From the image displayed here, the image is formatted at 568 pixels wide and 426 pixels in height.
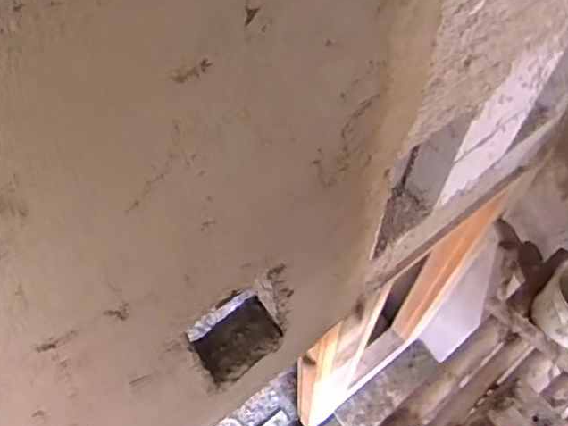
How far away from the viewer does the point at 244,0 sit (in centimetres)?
33.1

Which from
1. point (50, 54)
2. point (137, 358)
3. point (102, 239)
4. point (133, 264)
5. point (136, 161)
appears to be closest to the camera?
point (50, 54)

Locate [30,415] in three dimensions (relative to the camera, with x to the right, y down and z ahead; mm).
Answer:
(-254, 202, 573)

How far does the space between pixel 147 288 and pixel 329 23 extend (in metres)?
0.29

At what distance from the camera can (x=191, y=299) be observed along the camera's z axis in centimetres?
61.8

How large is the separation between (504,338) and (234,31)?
4.845ft

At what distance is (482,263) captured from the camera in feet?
7.46

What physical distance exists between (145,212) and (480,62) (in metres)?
0.49

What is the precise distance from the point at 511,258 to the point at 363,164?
1263mm

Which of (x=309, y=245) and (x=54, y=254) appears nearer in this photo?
(x=54, y=254)

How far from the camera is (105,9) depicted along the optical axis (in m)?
0.27

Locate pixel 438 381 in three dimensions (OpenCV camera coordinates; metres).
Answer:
(0.406, 0.441, 1.528)

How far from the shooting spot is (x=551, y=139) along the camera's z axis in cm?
147.2

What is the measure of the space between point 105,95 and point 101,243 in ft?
0.49

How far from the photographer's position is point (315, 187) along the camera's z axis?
61.4cm

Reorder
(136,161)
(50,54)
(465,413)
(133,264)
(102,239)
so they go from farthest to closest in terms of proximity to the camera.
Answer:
(465,413), (133,264), (102,239), (136,161), (50,54)

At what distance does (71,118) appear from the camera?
30.6cm

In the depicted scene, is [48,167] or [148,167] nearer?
[48,167]

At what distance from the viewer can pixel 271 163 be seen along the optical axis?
0.51m

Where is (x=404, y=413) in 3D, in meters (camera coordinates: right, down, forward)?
(0.305, 0.509, 1.486)

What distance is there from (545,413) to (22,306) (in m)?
1.38

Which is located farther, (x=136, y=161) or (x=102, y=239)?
(x=102, y=239)

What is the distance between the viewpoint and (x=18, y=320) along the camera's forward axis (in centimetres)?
42.4
